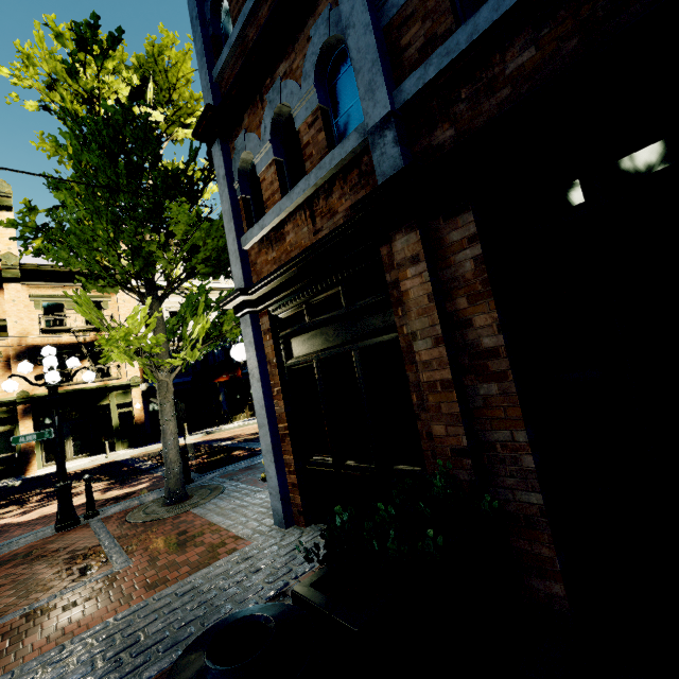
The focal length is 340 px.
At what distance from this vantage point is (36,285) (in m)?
18.9

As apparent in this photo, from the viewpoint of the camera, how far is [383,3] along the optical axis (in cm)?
301

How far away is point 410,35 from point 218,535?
6316 millimetres

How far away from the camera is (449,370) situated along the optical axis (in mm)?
2658

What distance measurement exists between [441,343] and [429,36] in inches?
97.6

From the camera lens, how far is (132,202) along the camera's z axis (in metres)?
6.44

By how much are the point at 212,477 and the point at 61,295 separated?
17.6 metres

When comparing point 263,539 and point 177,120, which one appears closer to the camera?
point 263,539

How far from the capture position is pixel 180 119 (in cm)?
864

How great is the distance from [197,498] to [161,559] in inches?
99.5

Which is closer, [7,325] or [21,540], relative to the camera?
[21,540]

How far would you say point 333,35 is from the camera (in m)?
3.51

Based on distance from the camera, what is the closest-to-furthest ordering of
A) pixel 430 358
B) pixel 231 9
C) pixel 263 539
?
pixel 430 358
pixel 263 539
pixel 231 9

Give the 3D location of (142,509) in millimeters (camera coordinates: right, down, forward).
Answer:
(-4028, 3485, 6949)

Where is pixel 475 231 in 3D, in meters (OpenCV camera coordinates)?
(1.04, -0.82, 2.58)

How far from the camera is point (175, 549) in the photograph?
4.82 metres

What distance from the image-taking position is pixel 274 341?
4867 millimetres

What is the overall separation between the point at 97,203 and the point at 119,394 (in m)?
17.7

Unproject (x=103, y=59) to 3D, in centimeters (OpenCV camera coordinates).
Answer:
(-417, -494, 600)

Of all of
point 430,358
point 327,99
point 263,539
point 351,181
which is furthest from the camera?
point 263,539

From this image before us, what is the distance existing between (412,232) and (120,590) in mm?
5095

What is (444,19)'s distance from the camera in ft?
8.66

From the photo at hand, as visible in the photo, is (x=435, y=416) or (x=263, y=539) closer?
(x=435, y=416)
